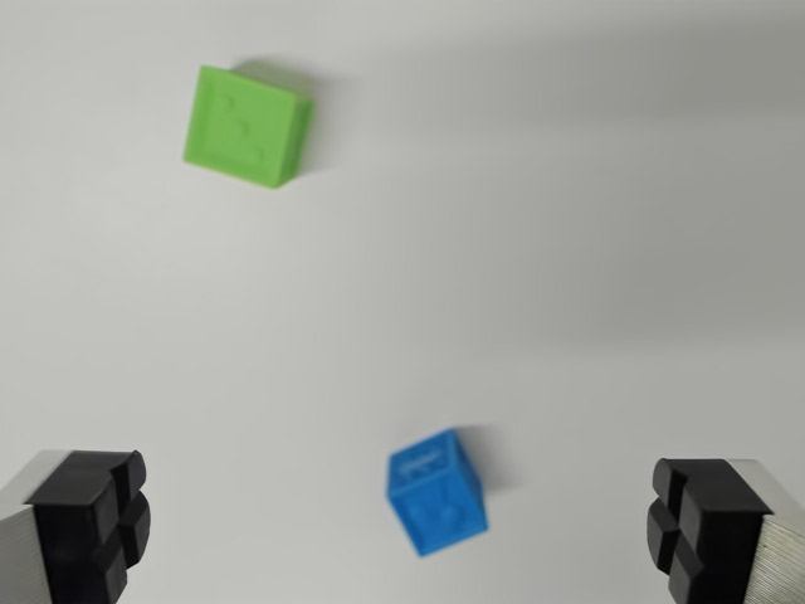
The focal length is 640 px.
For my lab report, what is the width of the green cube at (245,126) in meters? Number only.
0.067

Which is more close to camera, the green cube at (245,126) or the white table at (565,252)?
green cube

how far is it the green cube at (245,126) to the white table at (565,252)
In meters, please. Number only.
0.218

